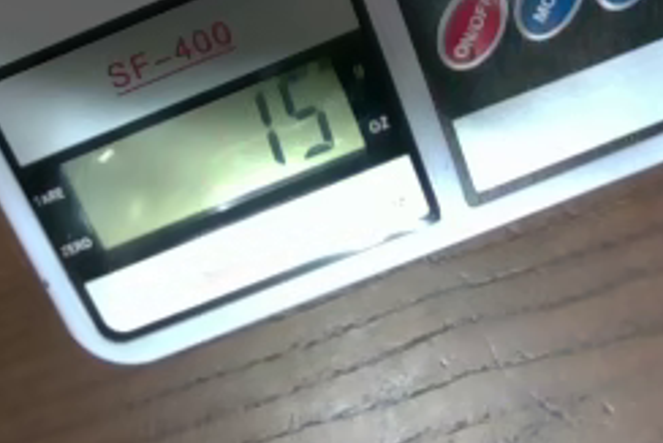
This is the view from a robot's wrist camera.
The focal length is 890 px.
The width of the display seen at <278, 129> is 18 millimetres.
